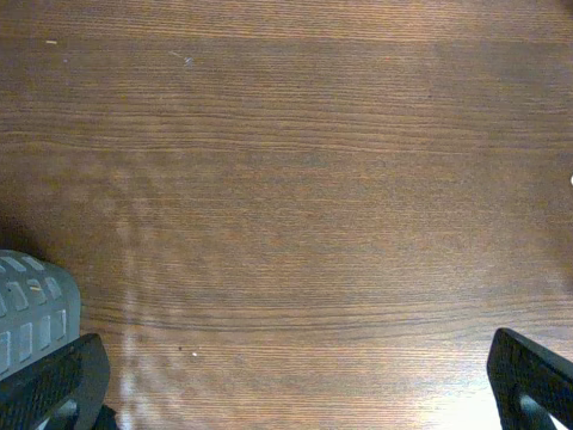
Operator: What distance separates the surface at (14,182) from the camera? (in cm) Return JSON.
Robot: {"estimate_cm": 36}
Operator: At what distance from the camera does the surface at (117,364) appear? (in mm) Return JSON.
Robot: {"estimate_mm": 355}
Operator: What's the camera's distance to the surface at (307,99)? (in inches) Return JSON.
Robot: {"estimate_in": 14}
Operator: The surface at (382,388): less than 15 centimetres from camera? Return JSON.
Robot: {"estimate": false}
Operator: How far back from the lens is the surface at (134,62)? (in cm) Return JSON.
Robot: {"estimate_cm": 36}
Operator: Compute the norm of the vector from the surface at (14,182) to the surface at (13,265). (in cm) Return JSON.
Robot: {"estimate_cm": 12}
